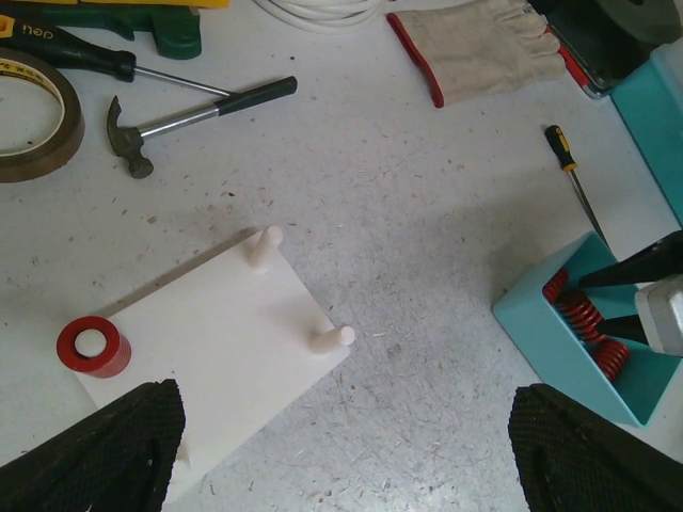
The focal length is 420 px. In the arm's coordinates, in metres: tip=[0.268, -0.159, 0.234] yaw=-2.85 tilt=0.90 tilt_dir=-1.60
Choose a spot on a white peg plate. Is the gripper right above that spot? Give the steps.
White peg plate: at (213, 341)
Spot straight below the gripper: (237, 423)
Offset right in the picture ≈ -0.022 m
Offset up in the picture ≈ 0.053 m
Picture right, in the arm's axes = (cos(yaw), sin(yaw)) = (cos(-2.85), sin(-2.85)) = (-0.958, -0.287)
Picture up, in the arm's axes = (-sin(yaw), cos(yaw)) = (0.287, -0.958)
Move = offset right · picture right + offset up · picture up = -0.022 · (-0.958, -0.287) + 0.053 · (0.287, -0.958) = (0.036, -0.044) m
New position = tip + move = (0.268, -0.159) + (0.036, -0.044) = (0.304, -0.203) m
Length of the move = √(0.036² + (-0.044)²) = 0.057 m
Lined up (within 0.02 m)? 0.057 ≥ 0.02, so no
